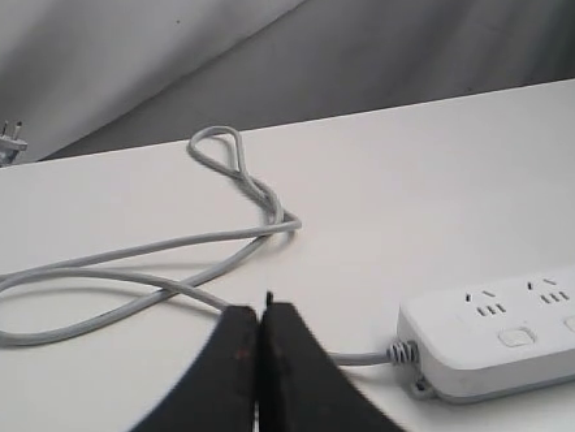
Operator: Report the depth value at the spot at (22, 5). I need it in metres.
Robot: 0.780 metres
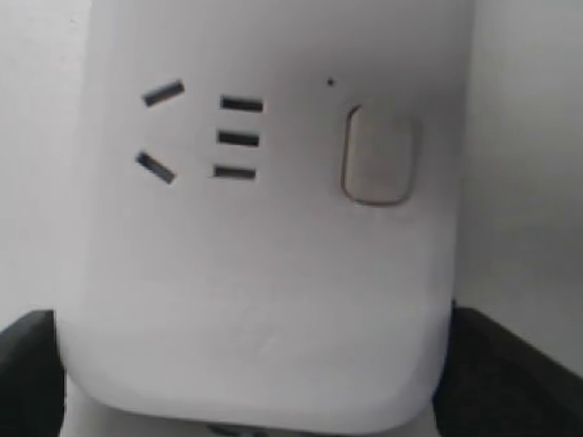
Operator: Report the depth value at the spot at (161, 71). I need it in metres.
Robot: 0.110 metres
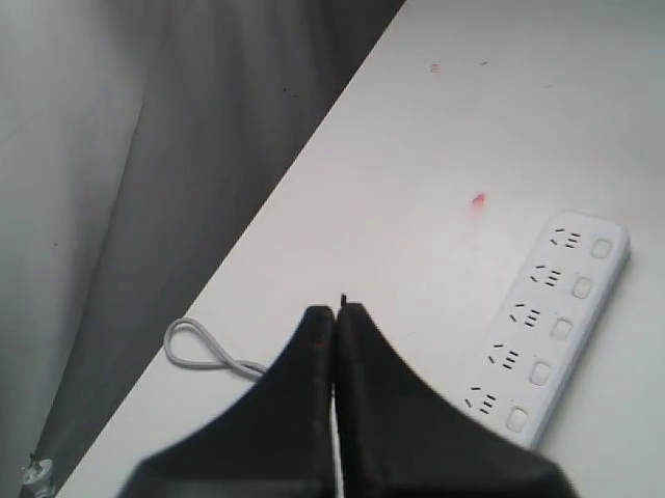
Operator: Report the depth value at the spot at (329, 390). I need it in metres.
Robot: 0.092 metres
